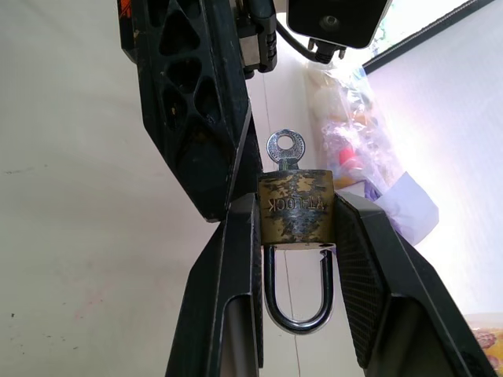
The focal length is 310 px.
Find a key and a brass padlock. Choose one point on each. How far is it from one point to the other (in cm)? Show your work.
Key: pixel (287, 150), depth: about 10.0 cm
Brass padlock: pixel (296, 206), depth: about 9.3 cm
Gap across the image: about 1.8 cm
Depth gap = 10.0 - 9.3 = 0.7 cm
Straight-line distance = sqrt(gap across the image^2 + depth gap^2) = sqrt(1.8^2 + 0.7^2) = 1.9 cm
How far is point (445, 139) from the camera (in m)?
0.688
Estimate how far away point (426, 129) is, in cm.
72.3
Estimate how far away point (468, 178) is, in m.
0.633
